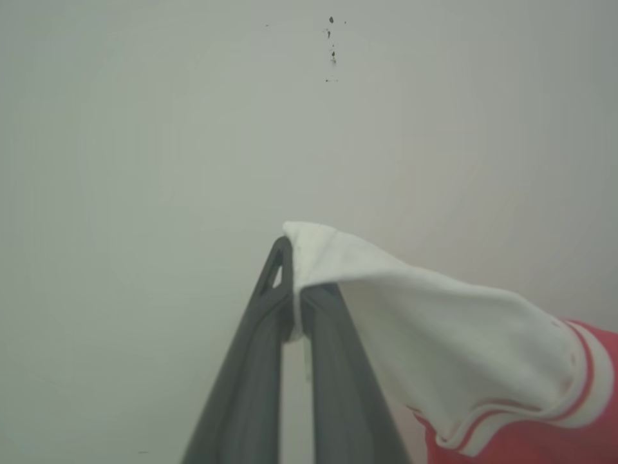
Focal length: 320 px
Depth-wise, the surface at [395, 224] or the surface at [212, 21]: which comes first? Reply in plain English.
The surface at [395, 224], by the look of it.
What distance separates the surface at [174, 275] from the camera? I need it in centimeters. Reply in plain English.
27.9 cm.
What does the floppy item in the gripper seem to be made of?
Some kind of fabric
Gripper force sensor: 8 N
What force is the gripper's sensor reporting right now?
8 N
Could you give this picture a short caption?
Gripper pinching red and white cloth
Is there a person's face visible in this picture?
No, there's no face in view.
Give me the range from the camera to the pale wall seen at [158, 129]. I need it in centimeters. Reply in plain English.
Close to 34.6 cm.
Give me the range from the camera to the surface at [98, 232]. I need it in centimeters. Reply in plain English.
About 26.6 cm.
